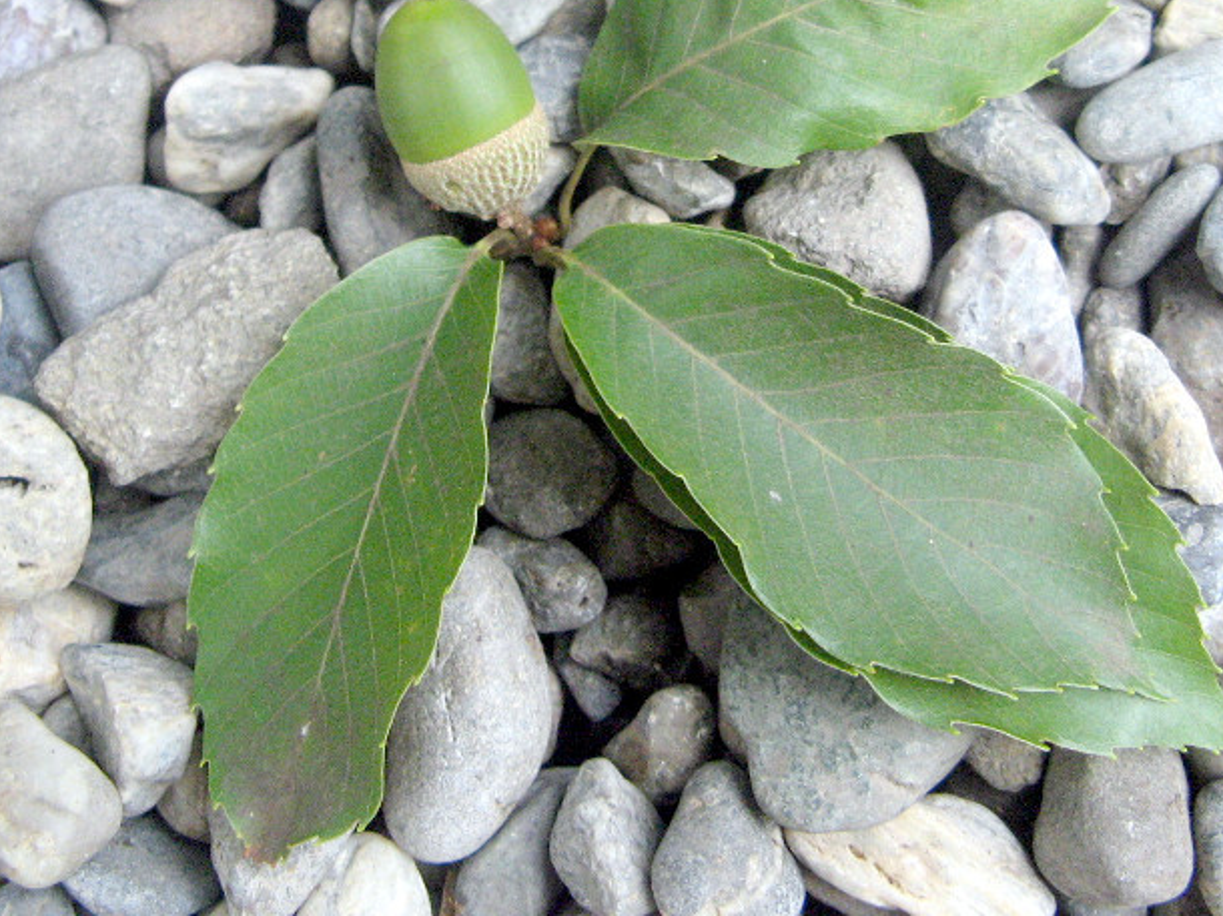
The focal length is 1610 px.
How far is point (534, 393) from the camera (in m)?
0.183
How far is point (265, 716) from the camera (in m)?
0.155
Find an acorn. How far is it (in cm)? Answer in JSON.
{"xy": [460, 107], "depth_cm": 16.4}
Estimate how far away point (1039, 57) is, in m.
0.164
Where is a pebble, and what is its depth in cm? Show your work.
Location: (468, 720)
Edge pixels: (432, 860), (508, 568)
Apparent size = sqrt((508 - 432)**2 + (860 - 568)**2) = 302 px
Real size ~ 3.1 cm
Distance from the camera = focal length * real size / apparent size = 1610 * 3.1 / 302 = 16.5 cm
